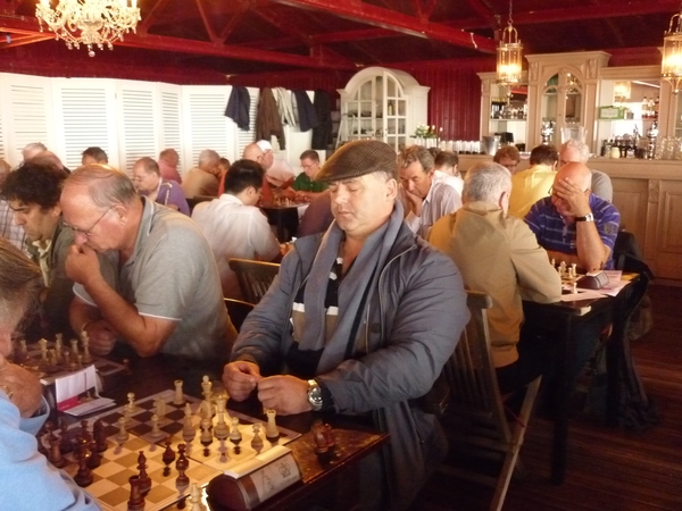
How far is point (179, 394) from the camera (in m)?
1.517
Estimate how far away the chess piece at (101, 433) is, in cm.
139.3
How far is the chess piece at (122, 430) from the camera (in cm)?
144.8
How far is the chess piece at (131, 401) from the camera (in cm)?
159.1
